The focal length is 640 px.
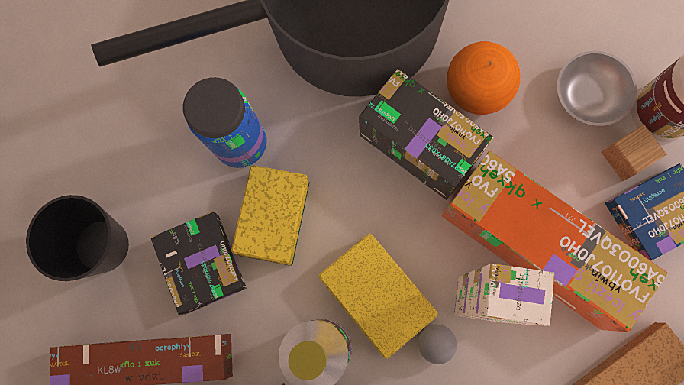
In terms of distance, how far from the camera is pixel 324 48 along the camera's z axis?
2.407 ft

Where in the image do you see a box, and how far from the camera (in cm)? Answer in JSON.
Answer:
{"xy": [555, 244], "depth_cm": 61.1}

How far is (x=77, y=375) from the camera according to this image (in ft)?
2.11

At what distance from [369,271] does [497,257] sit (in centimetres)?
14.2

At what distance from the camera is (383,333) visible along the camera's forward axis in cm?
64.4

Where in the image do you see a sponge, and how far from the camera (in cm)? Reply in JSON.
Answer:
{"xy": [378, 296], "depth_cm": 65.1}

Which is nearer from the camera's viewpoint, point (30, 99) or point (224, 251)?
point (224, 251)

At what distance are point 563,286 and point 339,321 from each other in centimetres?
23.2

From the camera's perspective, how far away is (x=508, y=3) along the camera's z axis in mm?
738

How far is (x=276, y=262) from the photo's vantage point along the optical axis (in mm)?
678

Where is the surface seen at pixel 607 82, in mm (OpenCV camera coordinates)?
(296, -122, 710)

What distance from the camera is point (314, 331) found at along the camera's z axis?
0.54 metres

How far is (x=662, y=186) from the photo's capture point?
664 millimetres

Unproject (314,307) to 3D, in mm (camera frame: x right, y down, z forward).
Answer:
(-30, 124, 683)

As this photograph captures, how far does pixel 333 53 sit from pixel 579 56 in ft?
0.89

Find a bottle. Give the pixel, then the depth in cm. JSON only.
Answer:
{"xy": [315, 353], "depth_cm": 50.4}

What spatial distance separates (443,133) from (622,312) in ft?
0.79

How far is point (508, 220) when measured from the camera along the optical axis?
0.62 metres

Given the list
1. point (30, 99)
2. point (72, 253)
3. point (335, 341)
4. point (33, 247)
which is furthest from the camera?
point (30, 99)

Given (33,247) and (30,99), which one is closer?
(33,247)
